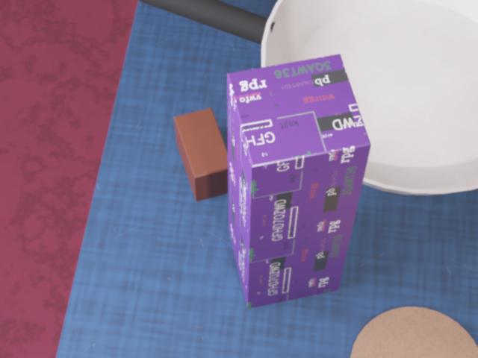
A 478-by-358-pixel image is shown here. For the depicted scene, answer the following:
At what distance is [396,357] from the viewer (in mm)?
682

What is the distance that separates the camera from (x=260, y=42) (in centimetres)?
78.2

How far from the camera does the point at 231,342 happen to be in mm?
691

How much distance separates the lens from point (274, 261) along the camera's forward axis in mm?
643

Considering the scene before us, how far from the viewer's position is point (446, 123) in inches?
30.68

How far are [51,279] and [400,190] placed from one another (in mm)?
1085

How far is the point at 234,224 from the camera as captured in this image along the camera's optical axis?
68.1 cm

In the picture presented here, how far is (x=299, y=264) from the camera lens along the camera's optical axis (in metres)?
0.66

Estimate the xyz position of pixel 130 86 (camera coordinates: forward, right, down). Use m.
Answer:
(0.801, -0.088, -0.075)

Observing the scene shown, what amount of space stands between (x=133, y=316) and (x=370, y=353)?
16.8 centimetres

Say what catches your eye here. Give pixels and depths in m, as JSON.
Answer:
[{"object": "block", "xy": [202, 154], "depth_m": 0.724}]

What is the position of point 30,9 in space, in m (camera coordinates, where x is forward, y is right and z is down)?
(1.978, -0.416, -0.340)

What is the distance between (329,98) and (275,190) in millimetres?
61

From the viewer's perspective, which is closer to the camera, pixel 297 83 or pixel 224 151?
pixel 297 83

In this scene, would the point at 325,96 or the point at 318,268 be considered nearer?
the point at 325,96

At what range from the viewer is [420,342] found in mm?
688

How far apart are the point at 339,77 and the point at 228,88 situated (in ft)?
0.21
